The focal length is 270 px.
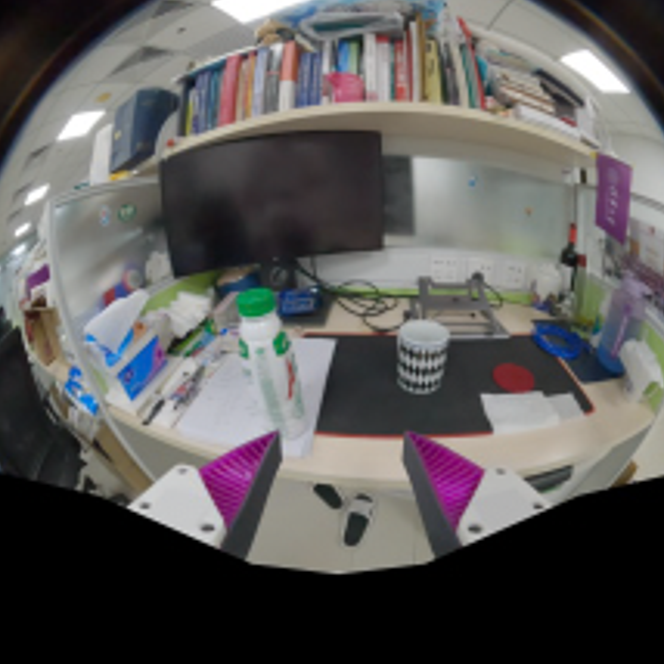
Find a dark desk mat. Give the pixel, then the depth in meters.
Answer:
(482, 386), 0.406 meters

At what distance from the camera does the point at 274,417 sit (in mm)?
325

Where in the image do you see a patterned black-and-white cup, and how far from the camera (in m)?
(423, 358), 0.382 m

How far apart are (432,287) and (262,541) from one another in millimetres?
1215

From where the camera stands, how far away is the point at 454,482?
0.291 ft

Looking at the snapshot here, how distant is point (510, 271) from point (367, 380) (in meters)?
0.577

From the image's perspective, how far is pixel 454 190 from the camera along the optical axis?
0.623 meters

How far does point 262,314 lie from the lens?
273mm

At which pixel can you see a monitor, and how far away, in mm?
(274, 200), 582 mm

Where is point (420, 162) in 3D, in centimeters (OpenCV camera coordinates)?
(23.7, -45.9, 60.3)

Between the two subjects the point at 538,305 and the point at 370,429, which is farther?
the point at 538,305

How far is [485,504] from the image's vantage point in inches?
2.59

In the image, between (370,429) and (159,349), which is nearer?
(370,429)

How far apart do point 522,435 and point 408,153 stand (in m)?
0.698

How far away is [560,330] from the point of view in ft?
1.664

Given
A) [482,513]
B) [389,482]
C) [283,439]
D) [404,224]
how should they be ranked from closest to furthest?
[482,513]
[389,482]
[283,439]
[404,224]

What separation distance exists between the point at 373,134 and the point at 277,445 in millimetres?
677

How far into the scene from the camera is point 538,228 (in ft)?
1.987

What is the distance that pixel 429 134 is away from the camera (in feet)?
1.672

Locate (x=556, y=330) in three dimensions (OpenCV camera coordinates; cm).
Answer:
(57.2, -0.1, 50.9)

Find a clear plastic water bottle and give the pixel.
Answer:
(268, 367)
